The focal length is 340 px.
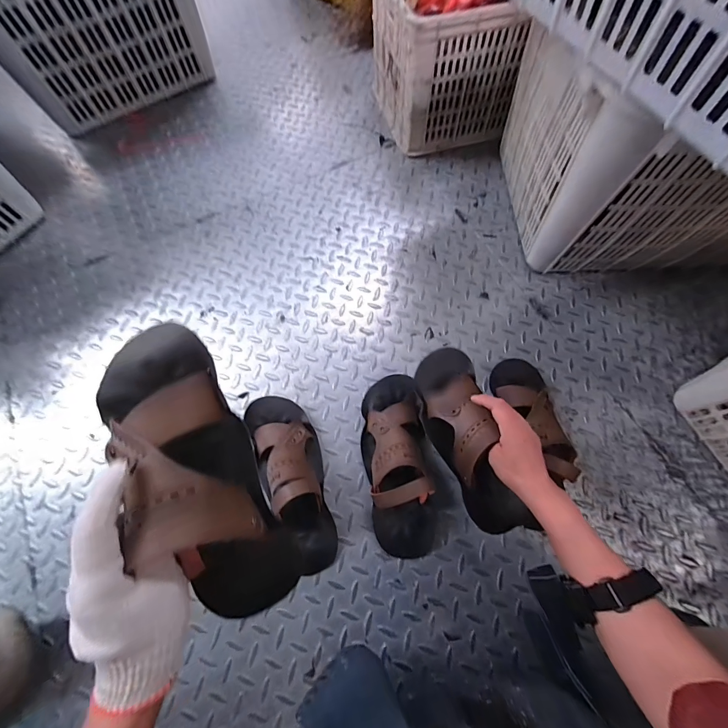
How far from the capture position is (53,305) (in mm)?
736

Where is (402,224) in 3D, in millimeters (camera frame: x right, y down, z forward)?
(89, -325, 803)

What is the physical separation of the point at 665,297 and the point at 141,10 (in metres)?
1.38

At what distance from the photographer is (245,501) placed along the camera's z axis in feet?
0.96

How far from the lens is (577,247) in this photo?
0.64 m

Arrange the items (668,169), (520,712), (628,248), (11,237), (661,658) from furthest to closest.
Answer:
(11,237) → (628,248) → (668,169) → (520,712) → (661,658)

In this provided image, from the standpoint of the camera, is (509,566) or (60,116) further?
(60,116)

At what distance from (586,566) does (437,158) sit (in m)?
0.90

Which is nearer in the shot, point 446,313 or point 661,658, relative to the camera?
point 661,658

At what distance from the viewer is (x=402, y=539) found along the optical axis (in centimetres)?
55.6

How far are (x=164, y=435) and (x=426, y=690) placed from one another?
20.31 inches

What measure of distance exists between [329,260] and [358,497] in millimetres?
500

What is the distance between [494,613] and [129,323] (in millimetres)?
858

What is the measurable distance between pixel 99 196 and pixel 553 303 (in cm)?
111.5

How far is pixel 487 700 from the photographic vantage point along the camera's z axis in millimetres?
453

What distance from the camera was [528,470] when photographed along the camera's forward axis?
400 millimetres

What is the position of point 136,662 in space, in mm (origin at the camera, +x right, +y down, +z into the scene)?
(-149, 196, 226)

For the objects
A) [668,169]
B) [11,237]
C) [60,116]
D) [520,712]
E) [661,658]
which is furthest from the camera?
[60,116]

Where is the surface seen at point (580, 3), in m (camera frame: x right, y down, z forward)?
(0.235, -0.392, 0.374)

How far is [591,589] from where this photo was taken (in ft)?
1.15

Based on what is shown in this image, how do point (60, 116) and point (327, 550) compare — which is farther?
point (60, 116)

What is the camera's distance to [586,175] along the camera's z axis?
52.9 centimetres

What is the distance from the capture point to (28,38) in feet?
2.54
